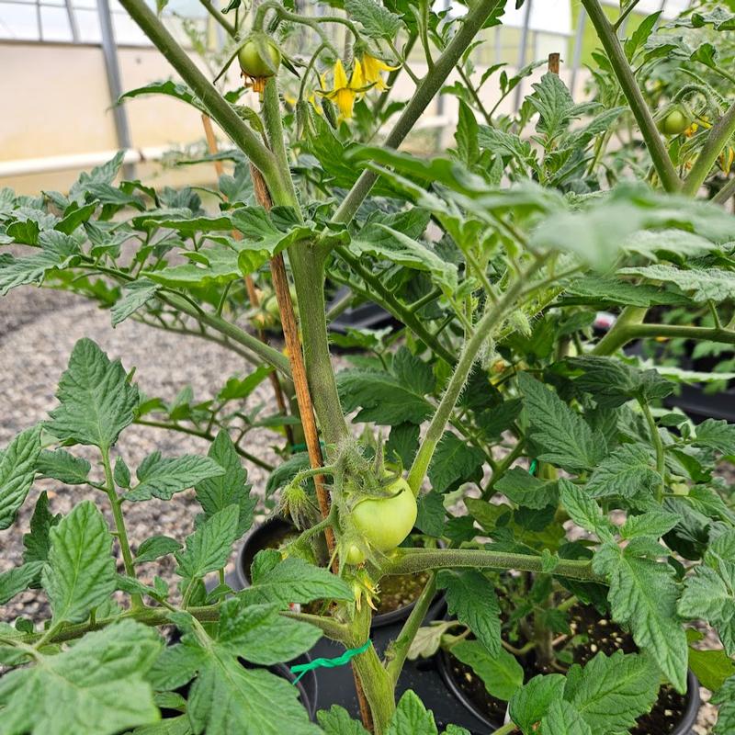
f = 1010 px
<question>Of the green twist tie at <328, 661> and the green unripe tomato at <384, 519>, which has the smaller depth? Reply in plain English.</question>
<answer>The green unripe tomato is closest.</answer>
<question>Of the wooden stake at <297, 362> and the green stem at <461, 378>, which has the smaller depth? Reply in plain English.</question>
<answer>The green stem is closest.</answer>
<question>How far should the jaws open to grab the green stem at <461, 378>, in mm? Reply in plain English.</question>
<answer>8 millimeters or so.</answer>
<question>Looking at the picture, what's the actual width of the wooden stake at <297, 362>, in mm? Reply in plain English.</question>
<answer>Approximately 8 millimeters.</answer>
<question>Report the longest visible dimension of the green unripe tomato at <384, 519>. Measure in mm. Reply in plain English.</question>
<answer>About 59 millimeters.</answer>
